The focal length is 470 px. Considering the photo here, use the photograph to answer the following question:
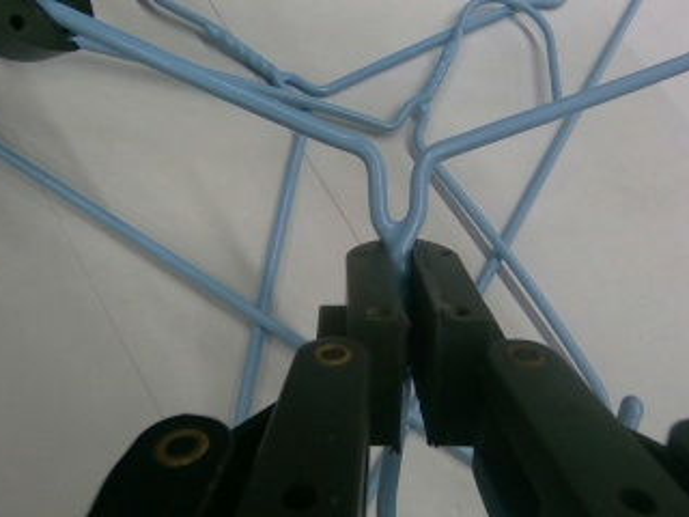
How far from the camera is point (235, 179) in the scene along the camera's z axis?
0.18 meters

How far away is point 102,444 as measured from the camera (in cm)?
15.2

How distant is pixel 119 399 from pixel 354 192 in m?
0.11

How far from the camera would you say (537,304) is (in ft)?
0.64

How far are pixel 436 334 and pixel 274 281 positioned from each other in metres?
0.11

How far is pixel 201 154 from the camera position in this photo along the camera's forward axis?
0.600ft

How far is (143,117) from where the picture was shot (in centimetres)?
18.2

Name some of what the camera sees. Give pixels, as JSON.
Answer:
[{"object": "hanger", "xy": [377, 184]}]

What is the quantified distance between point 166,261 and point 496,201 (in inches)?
5.39

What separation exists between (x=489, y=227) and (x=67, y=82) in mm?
175

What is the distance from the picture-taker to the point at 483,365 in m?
0.07

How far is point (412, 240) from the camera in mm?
102

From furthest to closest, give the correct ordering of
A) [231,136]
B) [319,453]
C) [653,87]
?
1. [653,87]
2. [231,136]
3. [319,453]

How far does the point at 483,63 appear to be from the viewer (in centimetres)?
22.0

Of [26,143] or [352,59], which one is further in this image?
[352,59]

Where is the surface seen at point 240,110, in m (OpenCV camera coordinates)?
(-0.042, -0.060, 0.190)

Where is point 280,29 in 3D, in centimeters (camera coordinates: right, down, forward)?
(-2.8, -10.0, 20.4)

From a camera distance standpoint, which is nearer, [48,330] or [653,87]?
[48,330]
